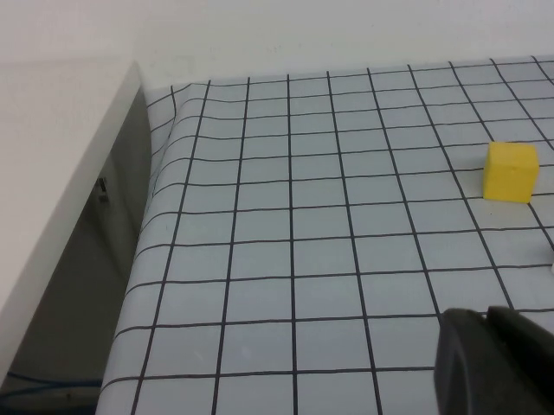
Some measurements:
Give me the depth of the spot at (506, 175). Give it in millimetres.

around 470mm

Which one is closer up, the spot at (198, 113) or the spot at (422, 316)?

the spot at (422, 316)

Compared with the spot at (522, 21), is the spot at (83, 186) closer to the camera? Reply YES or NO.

YES

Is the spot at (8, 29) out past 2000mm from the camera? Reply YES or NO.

NO

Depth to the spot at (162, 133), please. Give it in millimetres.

around 697mm

